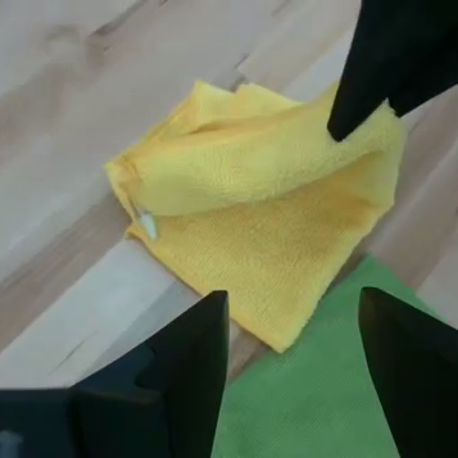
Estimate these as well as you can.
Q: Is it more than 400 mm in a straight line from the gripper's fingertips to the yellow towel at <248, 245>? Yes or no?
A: no
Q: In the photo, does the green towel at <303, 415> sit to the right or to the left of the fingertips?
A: right
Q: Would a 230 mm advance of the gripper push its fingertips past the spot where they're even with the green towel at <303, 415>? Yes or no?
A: yes
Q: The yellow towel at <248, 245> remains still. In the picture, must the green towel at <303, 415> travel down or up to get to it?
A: up
